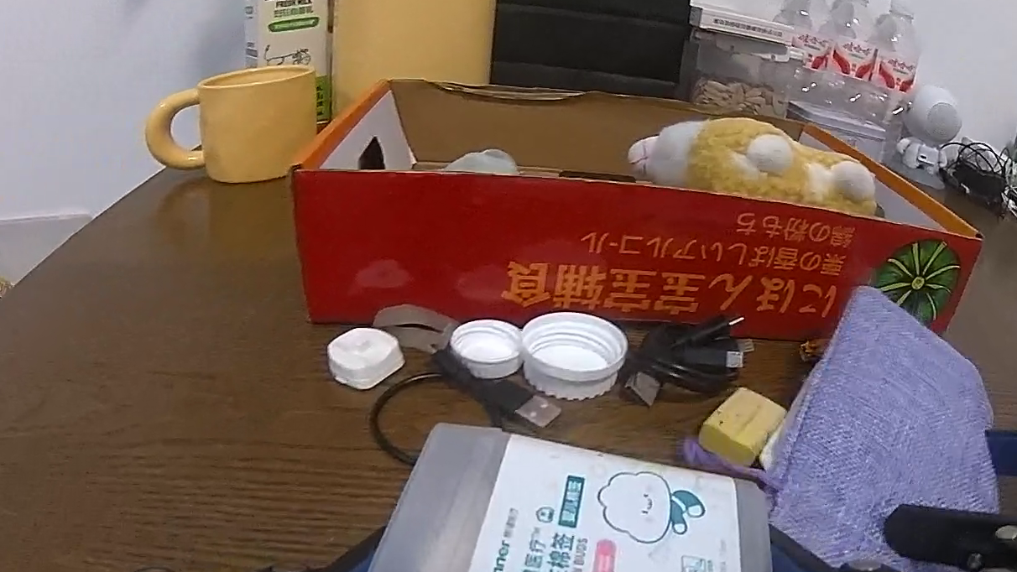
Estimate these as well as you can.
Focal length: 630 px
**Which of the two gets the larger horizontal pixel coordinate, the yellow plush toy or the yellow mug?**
The yellow plush toy

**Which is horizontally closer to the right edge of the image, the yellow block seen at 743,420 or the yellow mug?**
The yellow block

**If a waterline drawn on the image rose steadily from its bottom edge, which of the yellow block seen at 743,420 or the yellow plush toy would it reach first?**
The yellow block

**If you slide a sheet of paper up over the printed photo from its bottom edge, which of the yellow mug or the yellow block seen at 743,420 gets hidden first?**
The yellow block

